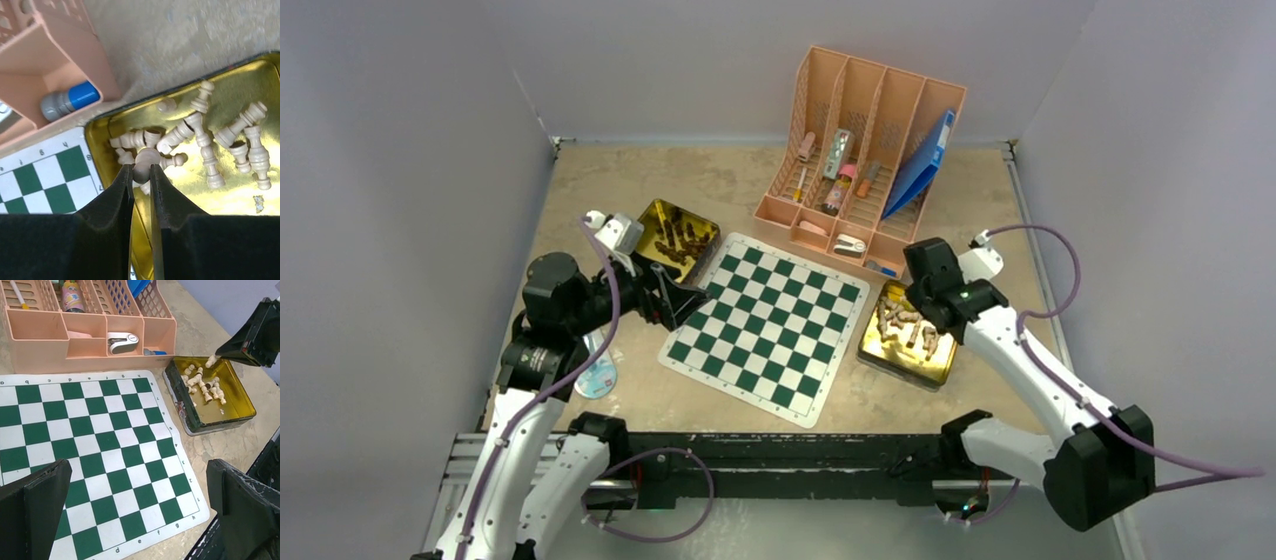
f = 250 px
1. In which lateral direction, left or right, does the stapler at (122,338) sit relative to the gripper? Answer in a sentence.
From the hand's current position, the stapler at (122,338) is to the left.
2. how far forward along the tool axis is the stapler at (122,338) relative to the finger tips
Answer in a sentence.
The approach depth from the fingertips to the stapler at (122,338) is about 0.39 metres.
